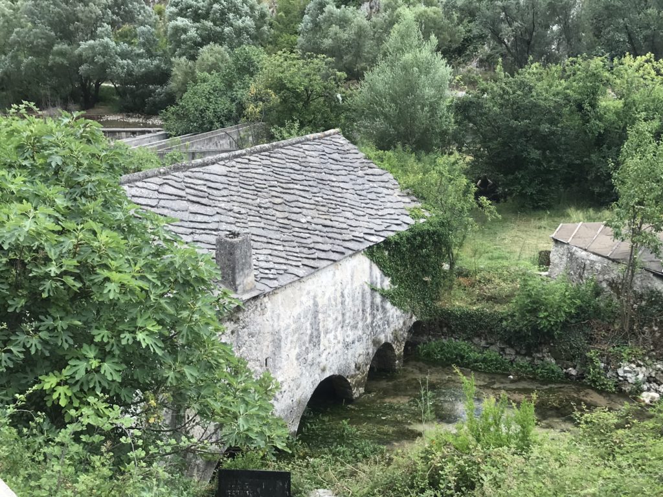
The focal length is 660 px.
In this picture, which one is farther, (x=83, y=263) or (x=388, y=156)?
(x=388, y=156)

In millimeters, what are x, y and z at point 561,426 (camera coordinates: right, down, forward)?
(4488, 3465, 12844)

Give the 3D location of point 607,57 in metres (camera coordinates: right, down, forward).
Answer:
(11.96, -8.26, 28.53)

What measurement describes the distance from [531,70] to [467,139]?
11.7ft

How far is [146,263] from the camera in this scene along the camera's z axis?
22.2ft

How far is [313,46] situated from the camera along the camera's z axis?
3850 cm

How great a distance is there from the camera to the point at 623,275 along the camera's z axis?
48.2 ft

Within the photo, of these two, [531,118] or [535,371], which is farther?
[531,118]

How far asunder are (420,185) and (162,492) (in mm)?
11851

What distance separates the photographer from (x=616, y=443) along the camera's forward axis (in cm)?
919

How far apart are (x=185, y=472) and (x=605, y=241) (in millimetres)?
11569

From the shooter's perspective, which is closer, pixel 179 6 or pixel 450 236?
pixel 450 236

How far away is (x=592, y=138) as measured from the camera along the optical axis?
24.6 meters

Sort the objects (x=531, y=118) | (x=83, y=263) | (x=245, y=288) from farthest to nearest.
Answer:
(x=531, y=118) > (x=245, y=288) > (x=83, y=263)

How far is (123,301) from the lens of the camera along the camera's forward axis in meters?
6.15

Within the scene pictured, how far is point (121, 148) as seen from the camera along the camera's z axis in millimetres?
7961

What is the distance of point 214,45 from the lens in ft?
122

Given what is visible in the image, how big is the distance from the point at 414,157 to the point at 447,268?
158 inches

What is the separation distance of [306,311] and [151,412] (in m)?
5.41

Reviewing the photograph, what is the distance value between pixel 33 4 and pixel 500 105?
2989 cm

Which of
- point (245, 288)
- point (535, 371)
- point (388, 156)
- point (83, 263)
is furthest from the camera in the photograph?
point (388, 156)

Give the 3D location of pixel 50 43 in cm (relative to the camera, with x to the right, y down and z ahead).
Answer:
(-1695, -1235, 3969)

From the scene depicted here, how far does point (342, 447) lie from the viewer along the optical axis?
38.4 feet
